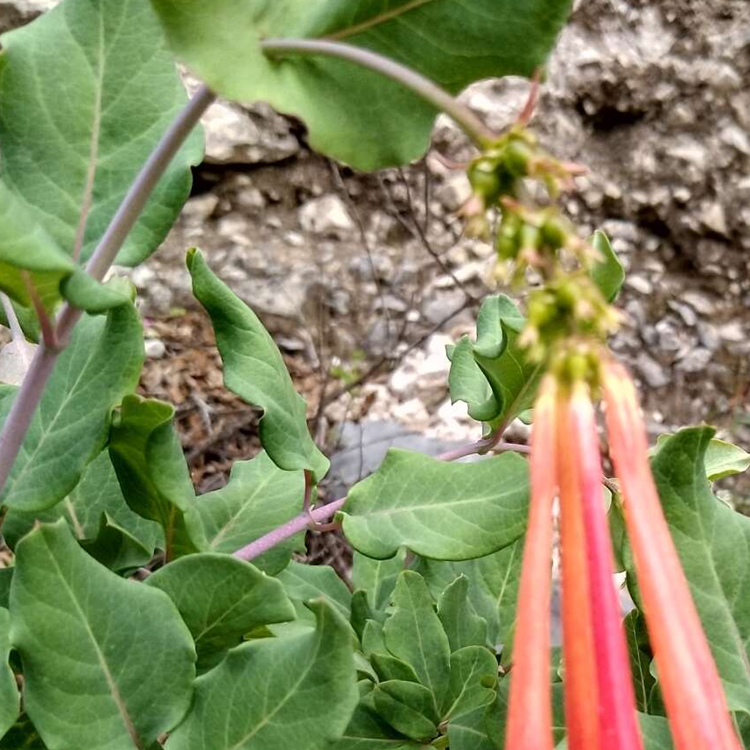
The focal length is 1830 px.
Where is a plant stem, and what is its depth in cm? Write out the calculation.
Position in the image: (336, 504)
Opposite edges: (233, 554), (501, 436)
Span in the image = sqrt((501 - 233)^2 + (554 - 436)^2) = 293 px
True span: about 3.7 cm
Depth = focal length * true span / span in the image = 1830 * 3.7 / 293 = 23.1 cm
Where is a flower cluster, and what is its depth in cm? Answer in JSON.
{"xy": [603, 692], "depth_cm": 17.5}
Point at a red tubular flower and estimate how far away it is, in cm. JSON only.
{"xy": [613, 705], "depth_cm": 17.4}
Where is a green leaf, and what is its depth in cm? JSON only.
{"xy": [89, 99], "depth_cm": 20.1}
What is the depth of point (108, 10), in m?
0.20
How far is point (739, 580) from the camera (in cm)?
20.8
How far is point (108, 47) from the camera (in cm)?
20.2
